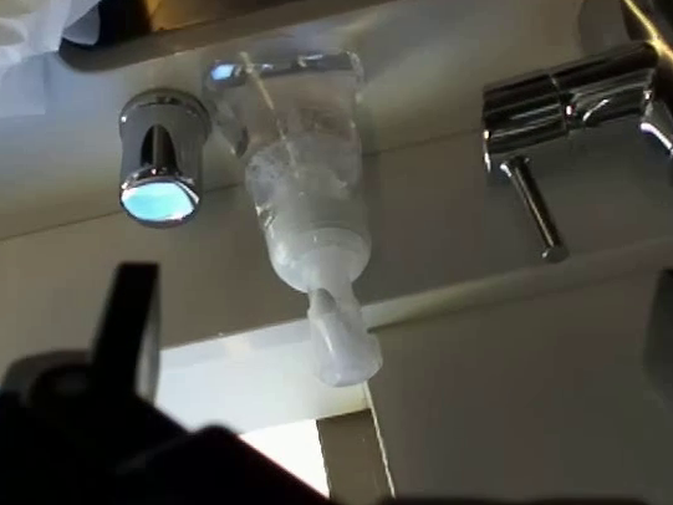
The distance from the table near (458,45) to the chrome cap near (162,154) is 16.2 cm.
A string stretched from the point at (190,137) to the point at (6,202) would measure 12.1 cm.
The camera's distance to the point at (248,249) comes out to 48.5 cm.
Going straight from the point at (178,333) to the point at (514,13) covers 23.3 cm.
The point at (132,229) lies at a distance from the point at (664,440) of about 28.5 cm.
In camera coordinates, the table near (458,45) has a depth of 47.3 cm.
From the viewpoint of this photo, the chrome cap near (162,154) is 43.6 cm away.
